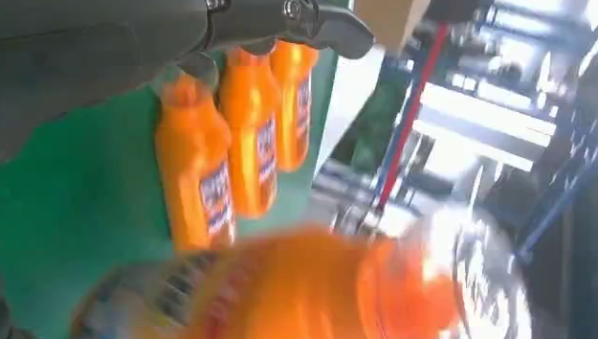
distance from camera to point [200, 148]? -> 39.5 centimeters
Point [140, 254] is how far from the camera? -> 47.8 centimeters
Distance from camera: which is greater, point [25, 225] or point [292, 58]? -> Point [292, 58]
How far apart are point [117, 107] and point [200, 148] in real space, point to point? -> 8.5 centimeters
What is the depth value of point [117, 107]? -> 35.1 centimeters
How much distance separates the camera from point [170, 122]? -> 38.3 centimeters
